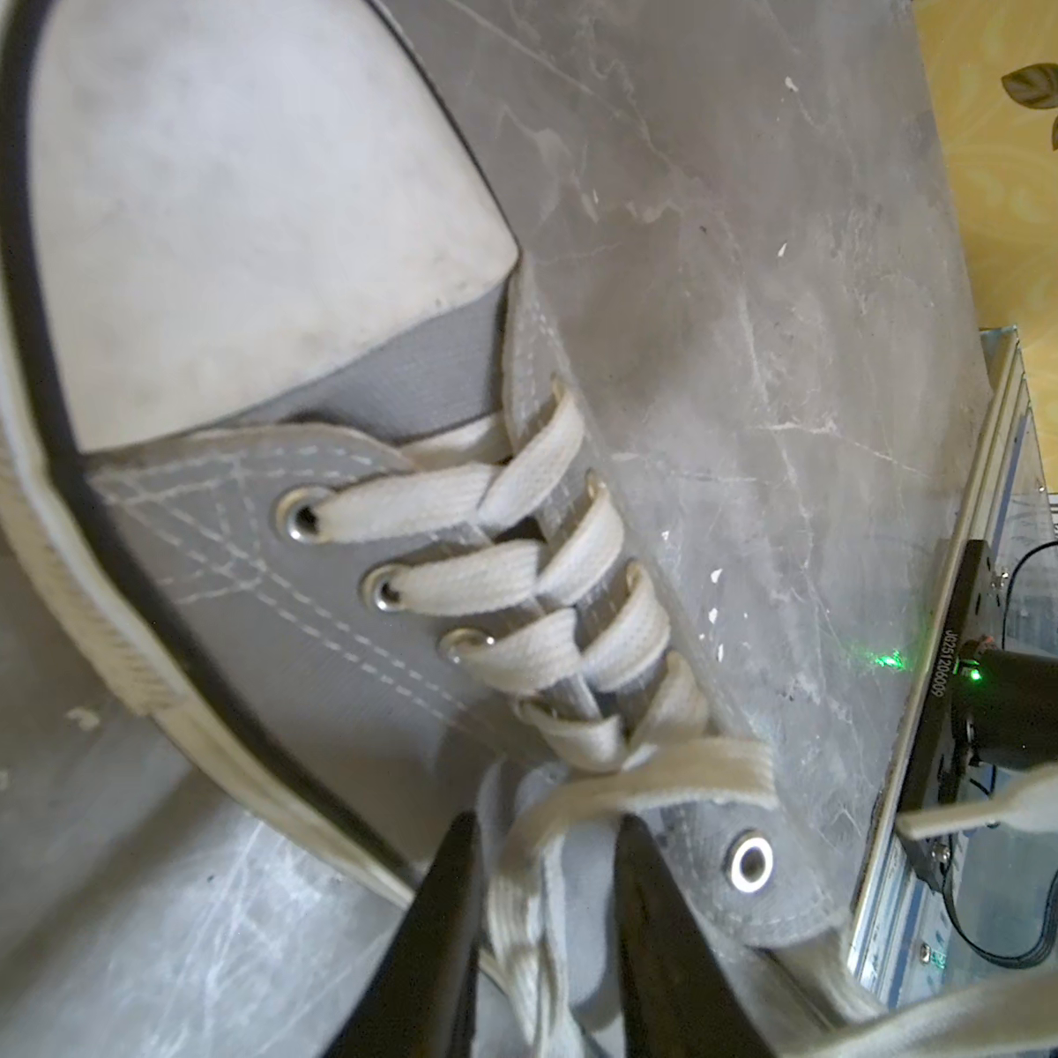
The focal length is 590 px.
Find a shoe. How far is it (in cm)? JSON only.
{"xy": [286, 446], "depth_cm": 7.3}
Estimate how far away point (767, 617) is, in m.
0.229
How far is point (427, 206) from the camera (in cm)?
8.3
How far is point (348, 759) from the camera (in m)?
0.091
